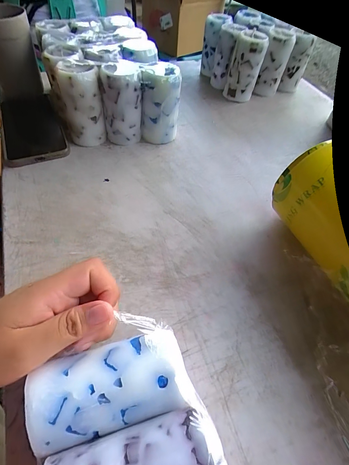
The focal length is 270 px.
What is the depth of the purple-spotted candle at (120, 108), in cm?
35.6
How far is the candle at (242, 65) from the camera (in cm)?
47.3
